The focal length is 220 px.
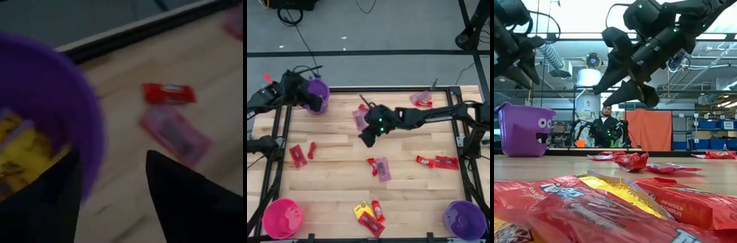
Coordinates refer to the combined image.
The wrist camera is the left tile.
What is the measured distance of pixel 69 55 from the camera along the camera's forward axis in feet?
1.080

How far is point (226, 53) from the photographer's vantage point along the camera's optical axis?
0.473 m

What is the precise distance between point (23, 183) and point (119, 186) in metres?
0.134

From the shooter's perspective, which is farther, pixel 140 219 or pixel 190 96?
pixel 190 96

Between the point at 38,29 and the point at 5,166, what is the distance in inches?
52.99

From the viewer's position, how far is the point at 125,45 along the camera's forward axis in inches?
15.19

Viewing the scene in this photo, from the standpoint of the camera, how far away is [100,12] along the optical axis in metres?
1.544

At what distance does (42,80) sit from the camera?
202mm

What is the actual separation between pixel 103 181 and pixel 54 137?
0.094m

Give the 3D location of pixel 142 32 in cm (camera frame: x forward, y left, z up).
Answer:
(40.1, -3.7, 16.1)

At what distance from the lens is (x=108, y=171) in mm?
300

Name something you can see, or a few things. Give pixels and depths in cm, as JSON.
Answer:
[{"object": "yellow packet", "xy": [5, 155], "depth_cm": 20.1}]

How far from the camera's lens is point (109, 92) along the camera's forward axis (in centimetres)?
34.4

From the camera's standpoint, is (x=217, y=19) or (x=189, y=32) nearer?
(x=189, y=32)

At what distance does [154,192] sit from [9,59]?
0.166 meters

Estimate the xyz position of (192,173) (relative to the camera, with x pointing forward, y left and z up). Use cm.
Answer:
(8.2, -2.6, -1.9)

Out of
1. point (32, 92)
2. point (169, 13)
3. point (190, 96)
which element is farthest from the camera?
point (169, 13)

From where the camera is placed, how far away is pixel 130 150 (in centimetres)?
32.2
